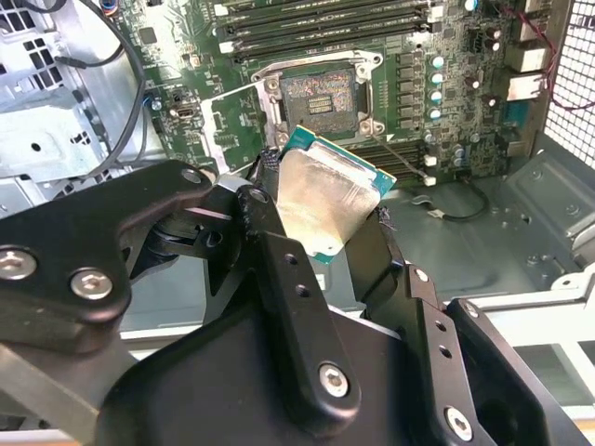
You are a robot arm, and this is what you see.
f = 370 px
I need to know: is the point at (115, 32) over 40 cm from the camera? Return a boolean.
False
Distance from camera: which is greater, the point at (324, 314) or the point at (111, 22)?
The point at (111, 22).
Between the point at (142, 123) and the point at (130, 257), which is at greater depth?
The point at (142, 123).
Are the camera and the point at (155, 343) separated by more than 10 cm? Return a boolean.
True
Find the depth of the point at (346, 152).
Approximately 13.8 cm.
